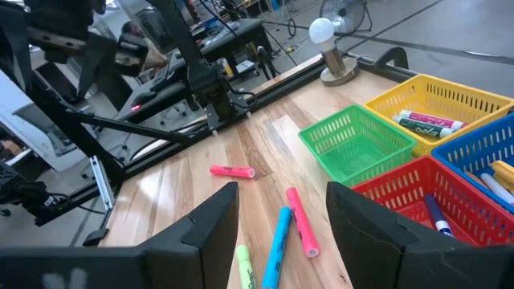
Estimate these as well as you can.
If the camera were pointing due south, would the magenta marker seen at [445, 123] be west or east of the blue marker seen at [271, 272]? West.
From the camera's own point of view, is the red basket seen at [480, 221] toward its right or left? Right.
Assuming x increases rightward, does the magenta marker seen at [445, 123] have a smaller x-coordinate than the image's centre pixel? No.
